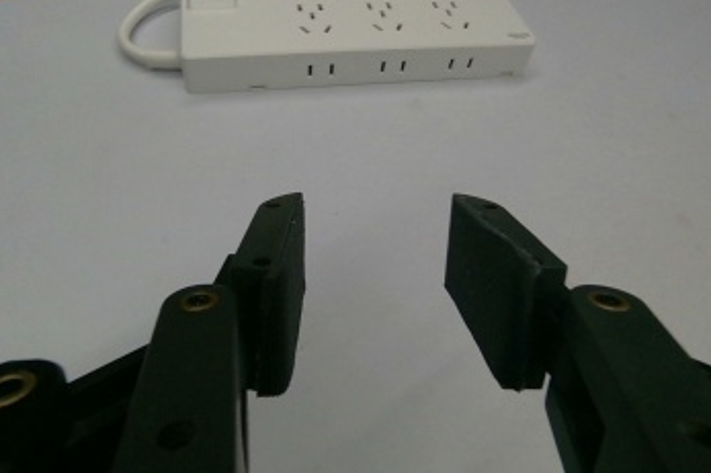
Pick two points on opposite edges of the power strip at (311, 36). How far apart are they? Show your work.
Real span ≈ 20.8 cm
Edges: (181, 36), (531, 36)
Span in the image = 531 - 181 = 350 px
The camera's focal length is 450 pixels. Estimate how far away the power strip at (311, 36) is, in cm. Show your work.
Distance = focal length × real span / span in the image = 450 × 20.8 / 350 = 26.7 cm
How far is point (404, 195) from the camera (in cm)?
22.3
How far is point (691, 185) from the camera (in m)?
0.25
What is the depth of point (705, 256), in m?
0.22
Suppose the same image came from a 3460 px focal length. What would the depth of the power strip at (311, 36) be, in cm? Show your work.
Distance = focal length × real span / span in the image = 3460 × 20.8 / 350 = 205.6 cm
